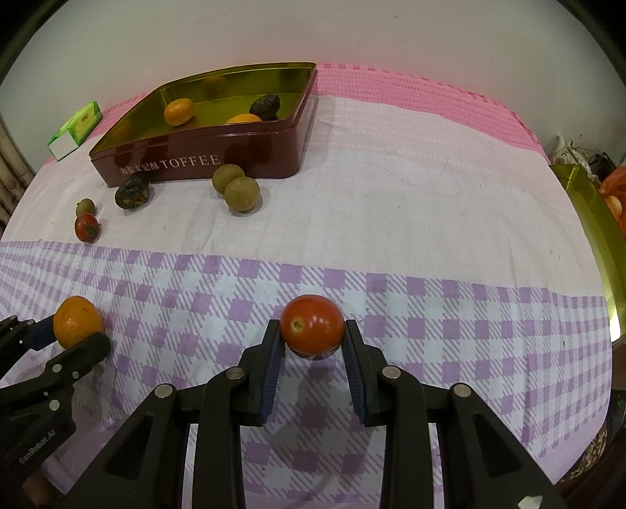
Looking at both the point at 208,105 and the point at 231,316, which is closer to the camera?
the point at 231,316

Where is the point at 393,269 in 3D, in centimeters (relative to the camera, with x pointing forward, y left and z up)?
(14.5, -5.1, -0.2)

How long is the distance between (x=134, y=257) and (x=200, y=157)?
95 mm

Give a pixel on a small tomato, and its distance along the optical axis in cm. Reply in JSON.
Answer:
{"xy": [312, 324], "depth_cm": 10.2}

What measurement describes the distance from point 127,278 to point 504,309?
0.277 metres

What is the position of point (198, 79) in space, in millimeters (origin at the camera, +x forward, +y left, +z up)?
(234, 157, 261)

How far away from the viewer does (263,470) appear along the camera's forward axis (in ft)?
0.300

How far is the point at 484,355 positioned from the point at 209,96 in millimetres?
422

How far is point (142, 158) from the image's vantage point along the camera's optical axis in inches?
6.40

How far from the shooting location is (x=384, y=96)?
0.265m

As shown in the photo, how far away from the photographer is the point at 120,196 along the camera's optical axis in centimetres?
15.4

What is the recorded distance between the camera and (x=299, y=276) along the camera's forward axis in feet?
0.469

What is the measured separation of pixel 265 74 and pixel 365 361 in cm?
32.9

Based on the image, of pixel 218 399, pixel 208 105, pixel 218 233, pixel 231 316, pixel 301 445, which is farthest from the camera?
pixel 208 105

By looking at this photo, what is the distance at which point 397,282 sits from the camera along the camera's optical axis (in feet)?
0.463

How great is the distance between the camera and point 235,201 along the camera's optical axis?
154 mm

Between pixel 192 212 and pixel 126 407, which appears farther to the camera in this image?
pixel 192 212

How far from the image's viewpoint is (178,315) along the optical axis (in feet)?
0.431
